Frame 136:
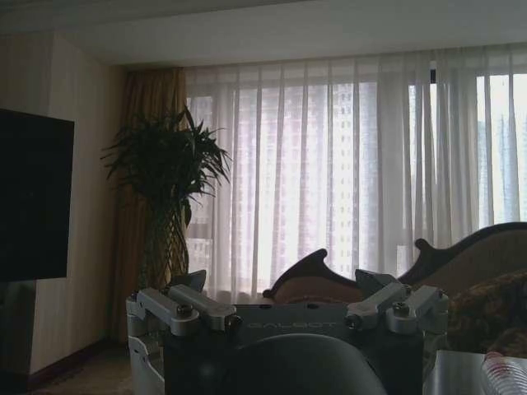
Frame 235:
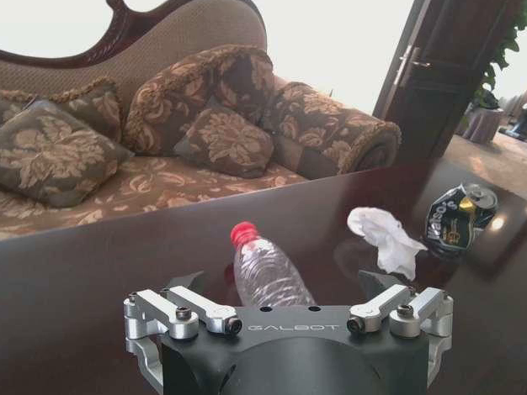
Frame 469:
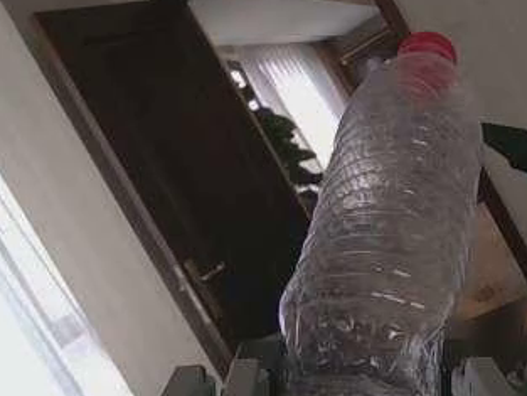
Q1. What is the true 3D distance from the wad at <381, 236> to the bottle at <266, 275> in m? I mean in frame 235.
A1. 0.21

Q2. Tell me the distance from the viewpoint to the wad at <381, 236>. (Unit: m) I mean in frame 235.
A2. 0.45

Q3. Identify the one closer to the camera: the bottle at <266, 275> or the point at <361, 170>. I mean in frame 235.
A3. bottle at <266, 275>

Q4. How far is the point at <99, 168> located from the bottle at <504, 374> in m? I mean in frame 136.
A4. 2.64

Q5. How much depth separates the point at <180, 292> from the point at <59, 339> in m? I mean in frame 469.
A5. 0.71

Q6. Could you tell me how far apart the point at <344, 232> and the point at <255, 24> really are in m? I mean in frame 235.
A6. 1.53

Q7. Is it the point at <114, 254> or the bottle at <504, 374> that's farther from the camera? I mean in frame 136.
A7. point at <114, 254>

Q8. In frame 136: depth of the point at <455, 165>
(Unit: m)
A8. 2.36

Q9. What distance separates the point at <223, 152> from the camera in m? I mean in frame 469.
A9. 2.75

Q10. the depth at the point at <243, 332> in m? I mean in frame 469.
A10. 2.43

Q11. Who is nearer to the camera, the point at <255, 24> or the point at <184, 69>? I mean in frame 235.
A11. point at <184, 69>

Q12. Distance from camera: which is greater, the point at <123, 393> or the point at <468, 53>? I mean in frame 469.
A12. point at <123, 393>

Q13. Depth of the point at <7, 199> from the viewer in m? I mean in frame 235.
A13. 1.00

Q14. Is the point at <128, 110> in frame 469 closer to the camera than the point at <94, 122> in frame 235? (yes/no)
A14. no

